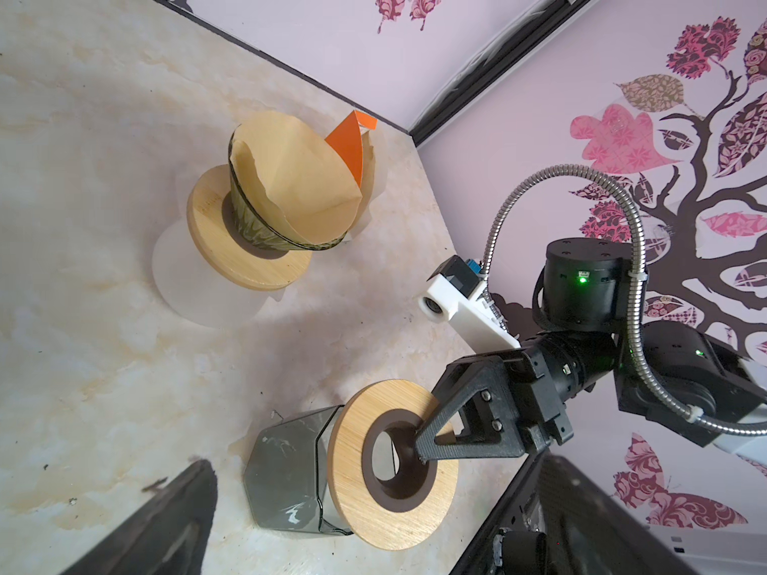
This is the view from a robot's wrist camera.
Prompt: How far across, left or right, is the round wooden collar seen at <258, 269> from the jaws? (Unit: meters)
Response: About 0.084 meters left, I think.

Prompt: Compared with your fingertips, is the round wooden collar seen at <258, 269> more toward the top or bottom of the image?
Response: The round wooden collar seen at <258, 269> is closer to the top edge than the fingertips.

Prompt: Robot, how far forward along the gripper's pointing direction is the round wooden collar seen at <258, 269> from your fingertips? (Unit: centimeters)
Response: 16.8 centimeters ahead.

